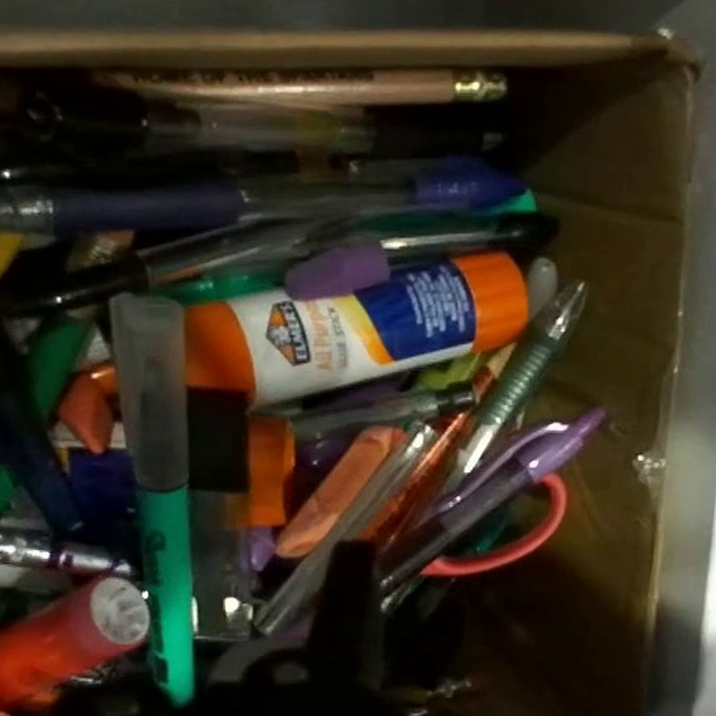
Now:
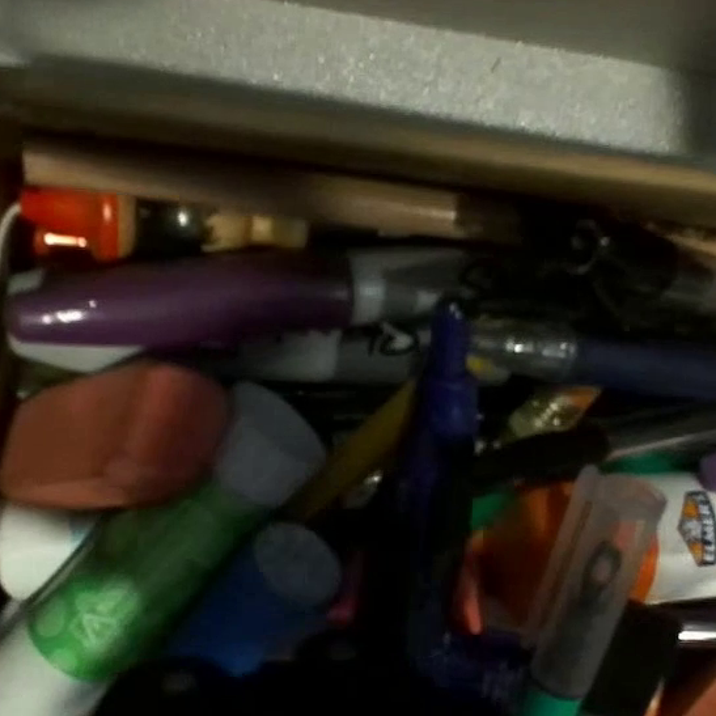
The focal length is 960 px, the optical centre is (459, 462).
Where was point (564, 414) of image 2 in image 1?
[110, 253]
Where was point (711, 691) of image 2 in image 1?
[338, 468]
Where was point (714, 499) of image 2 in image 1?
[299, 306]
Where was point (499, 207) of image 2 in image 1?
out of view
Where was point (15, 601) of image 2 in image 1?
out of view
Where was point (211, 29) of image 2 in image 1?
out of view
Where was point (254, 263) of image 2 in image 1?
out of view
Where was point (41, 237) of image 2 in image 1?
out of view
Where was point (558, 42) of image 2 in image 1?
out of view
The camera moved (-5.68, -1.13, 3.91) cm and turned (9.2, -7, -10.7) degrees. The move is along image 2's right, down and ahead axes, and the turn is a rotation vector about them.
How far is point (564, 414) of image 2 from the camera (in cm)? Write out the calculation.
In image 1: (110, 253)
Lens distortion: small
Corrected for the turn = (110, 253) rotated by (-9.2, 7, 10.7) degrees = (272, 367)
Disparity in x = 272 - 564 = -292 px
Pixels from centre = 272 - 459 = -187 px
Depth = (focal length * move right - pixels from centre * move ahead) / disparity = (960 * (-5.68) - (-187) * 3.91) / (-292) = (-5452.8 - (-731.17)) / (-292) = -4721.63 / (-292) = 16.2 cm
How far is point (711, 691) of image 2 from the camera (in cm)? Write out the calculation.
In image 1: (338, 468)
Lens distortion: small
Corrected for the turn = (338, 468) rotated by (-9.2, 7, 10.7) degrees = (441, 610)
Disparity in x = 441 - 711 = -270 px
Pixels from centre = 441 - 459 = -18 px
Depth = (focal length * move right - pixels from centre * move ahead) / disparity = (960 * (-5.68) - (-18) * 3.91) / (-270) = (-5452.8 - (-70.38)) / (-270) = -5382.42 / (-270) = 19.9 cm
